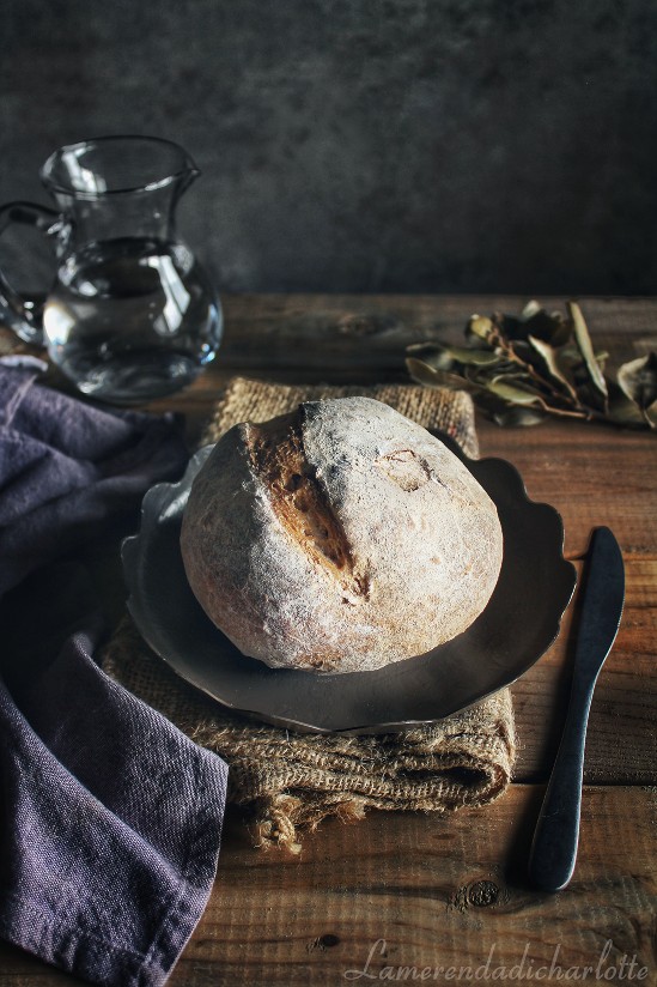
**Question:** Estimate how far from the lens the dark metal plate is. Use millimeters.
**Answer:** 759 mm.

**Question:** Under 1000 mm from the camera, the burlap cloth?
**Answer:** Yes.

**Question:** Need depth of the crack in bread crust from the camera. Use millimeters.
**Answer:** 773 mm.

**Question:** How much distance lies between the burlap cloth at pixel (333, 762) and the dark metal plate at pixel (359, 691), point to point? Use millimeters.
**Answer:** 43 mm.

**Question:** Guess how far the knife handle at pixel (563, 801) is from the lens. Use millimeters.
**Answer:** 729 mm.

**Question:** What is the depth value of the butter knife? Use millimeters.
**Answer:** 756 mm.

